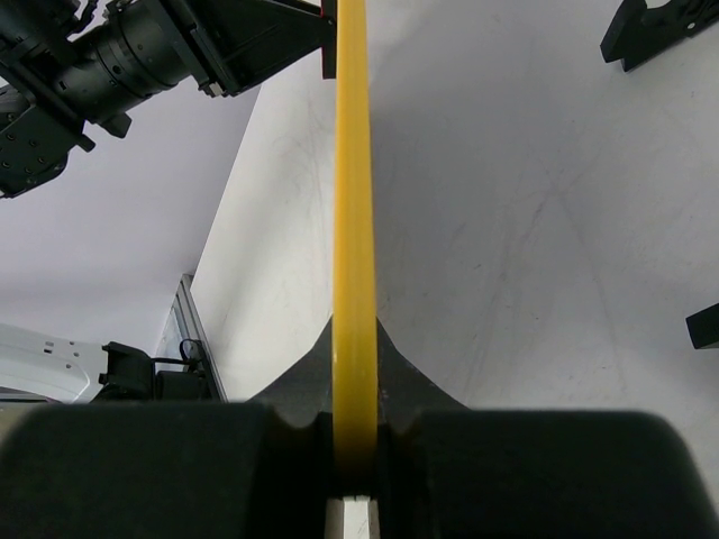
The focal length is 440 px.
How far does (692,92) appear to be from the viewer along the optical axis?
204 millimetres

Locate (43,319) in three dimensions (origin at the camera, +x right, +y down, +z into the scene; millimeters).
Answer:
(-563, 78, 769)

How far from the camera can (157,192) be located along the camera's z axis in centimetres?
76.4

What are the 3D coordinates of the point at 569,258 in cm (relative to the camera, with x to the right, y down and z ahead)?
(11.3, -0.9, 23.7)

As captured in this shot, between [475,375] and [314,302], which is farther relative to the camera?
[314,302]

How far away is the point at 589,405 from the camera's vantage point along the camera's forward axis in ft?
0.70

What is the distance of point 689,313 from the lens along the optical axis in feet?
0.62

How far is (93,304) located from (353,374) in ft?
2.88

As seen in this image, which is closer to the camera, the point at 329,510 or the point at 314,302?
the point at 329,510

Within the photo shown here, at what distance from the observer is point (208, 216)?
825mm

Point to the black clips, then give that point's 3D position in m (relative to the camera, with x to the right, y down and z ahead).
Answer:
[663, 28], at (0.143, -0.116, 0.205)

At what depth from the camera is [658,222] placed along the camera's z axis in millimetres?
205

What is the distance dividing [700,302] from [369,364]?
7.17 inches

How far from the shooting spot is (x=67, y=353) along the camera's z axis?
0.50 metres

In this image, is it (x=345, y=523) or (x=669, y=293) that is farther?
(x=345, y=523)

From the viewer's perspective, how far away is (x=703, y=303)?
0.607 feet

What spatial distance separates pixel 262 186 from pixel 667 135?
505mm

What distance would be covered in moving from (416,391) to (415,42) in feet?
1.26
